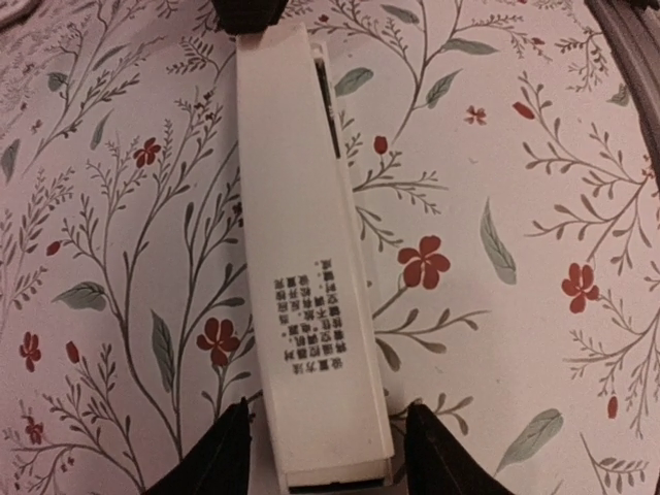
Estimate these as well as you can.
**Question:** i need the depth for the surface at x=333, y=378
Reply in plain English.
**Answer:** The depth of the surface at x=333, y=378 is 3.1 inches.

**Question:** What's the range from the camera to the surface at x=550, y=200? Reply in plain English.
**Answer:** From the lens, the surface at x=550, y=200 is about 4.7 inches away.

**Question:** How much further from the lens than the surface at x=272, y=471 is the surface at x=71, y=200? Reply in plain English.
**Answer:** How much farther the surface at x=71, y=200 is than the surface at x=272, y=471 from the camera: 1.5 inches.

